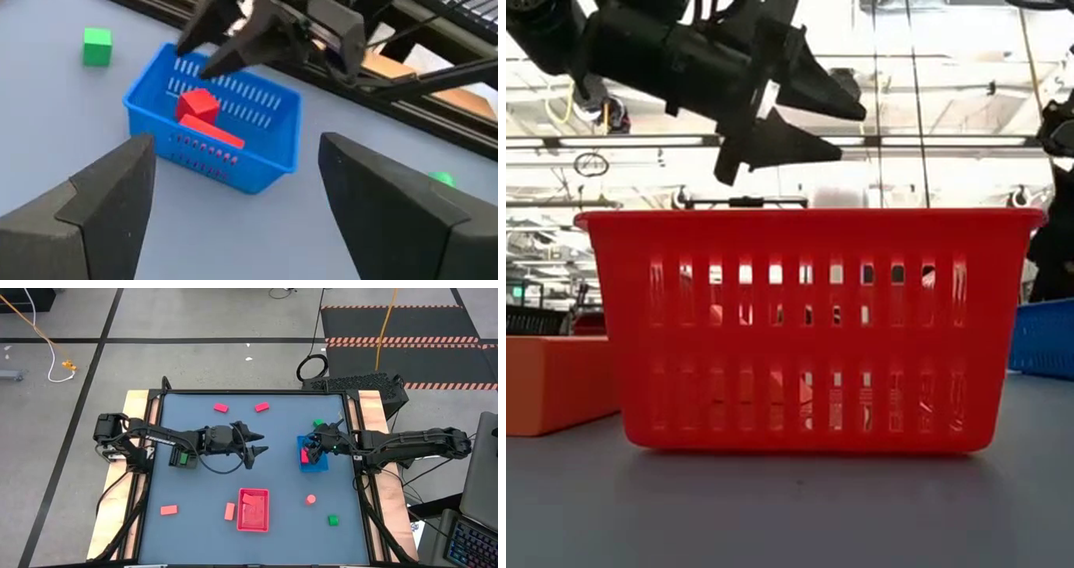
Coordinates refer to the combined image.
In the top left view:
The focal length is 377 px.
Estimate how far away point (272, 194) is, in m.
0.35
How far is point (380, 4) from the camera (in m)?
0.74
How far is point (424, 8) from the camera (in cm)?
68.3
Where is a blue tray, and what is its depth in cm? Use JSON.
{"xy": [208, 153], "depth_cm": 32.3}
